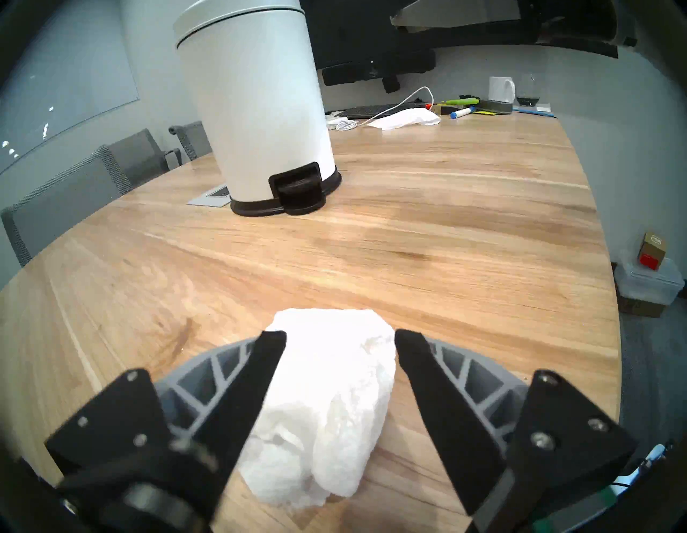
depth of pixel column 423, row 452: 110 mm
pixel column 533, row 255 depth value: 198 mm
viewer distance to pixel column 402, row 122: 686 mm
